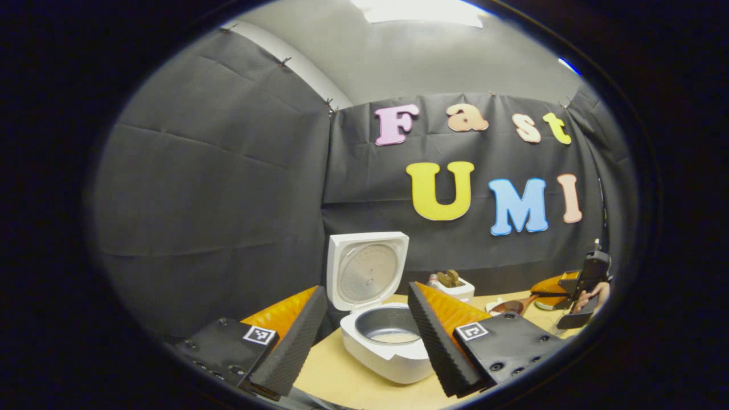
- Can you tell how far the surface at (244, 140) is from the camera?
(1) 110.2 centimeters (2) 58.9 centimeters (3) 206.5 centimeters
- 2
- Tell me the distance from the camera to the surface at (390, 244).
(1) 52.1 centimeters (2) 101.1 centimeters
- 1
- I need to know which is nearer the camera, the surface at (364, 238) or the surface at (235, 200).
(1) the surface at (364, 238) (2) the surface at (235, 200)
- 1
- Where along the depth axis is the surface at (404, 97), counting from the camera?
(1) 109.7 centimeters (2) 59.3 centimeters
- 1
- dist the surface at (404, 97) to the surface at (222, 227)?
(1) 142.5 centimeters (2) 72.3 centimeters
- 1
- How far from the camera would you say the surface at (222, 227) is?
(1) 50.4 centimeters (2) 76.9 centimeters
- 1
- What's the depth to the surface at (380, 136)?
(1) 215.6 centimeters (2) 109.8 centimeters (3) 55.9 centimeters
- 2
